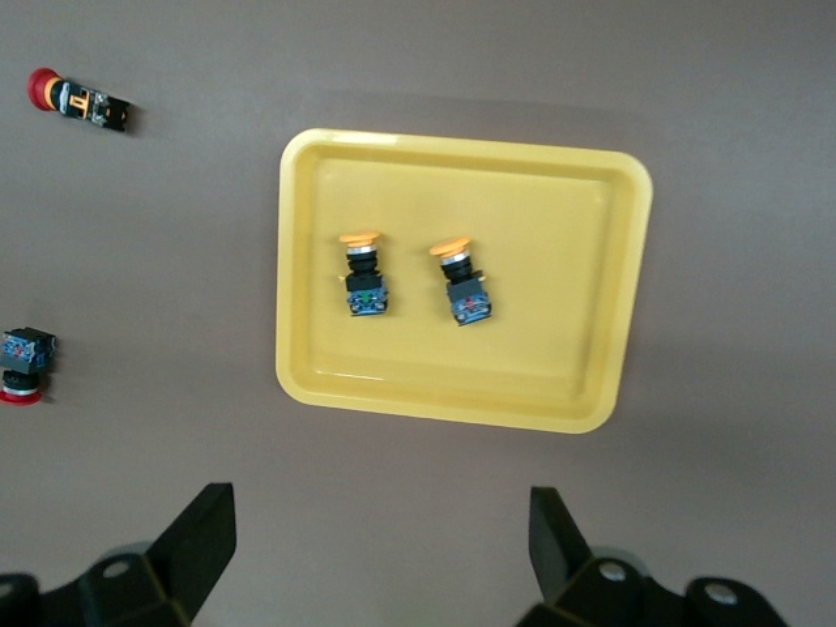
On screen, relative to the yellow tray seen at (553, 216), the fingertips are lower.
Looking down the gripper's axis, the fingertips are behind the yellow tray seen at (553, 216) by 33 centimetres.
